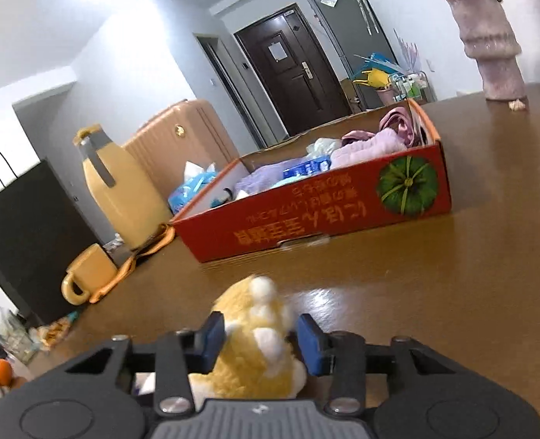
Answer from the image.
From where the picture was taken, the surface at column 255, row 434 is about 4.4 cm away.
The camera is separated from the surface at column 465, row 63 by 93.1 cm.
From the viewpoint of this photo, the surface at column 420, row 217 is 24.9 cm away.
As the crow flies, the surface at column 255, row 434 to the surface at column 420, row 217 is 25.5 cm.
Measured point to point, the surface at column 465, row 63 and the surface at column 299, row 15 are 389.8 cm apart.
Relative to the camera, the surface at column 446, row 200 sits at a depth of 23.0 cm.
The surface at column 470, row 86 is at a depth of 100.1 cm.
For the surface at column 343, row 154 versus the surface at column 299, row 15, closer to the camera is the surface at column 343, row 154.
